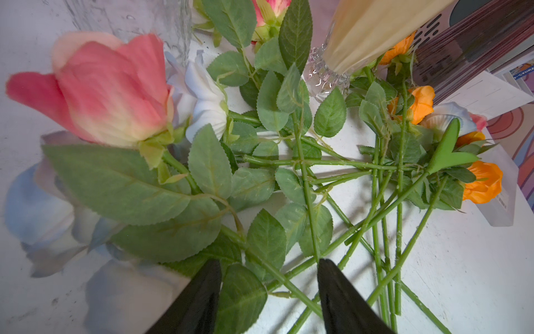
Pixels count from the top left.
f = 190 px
Is the stem @ (173, 162) less than 150 mm from where the fingers end? Answer: Yes.
Compute the up-down displacement of the soft orange rose @ (421, 108) from the gripper's pointing axis in the gripper's own frame. A rough figure will do. Reply in plain English. Answer: I'd say 28 mm up.
can u tell if the soft orange rose @ (421, 108) is left or right of gripper
Reply in plain English. Answer: Right!
How far forward must the end effector still travel before its fingertips come level with the soft orange rose @ (421, 108)? A rough figure will do. Reply in plain English. Answer: 241 mm more.
